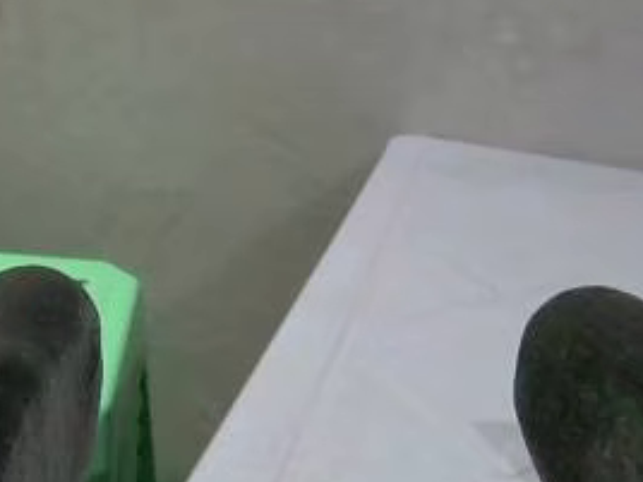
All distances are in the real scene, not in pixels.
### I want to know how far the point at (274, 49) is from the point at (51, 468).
Approximately 0.785 meters.

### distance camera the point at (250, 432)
Approximately 0.354 meters.

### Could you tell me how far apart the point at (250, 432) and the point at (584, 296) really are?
Approximately 0.264 meters.

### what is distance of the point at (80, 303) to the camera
Approximately 0.096 meters.

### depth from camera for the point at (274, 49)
Approximately 0.840 meters.

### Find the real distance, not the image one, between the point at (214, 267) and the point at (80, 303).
Approximately 0.801 meters.

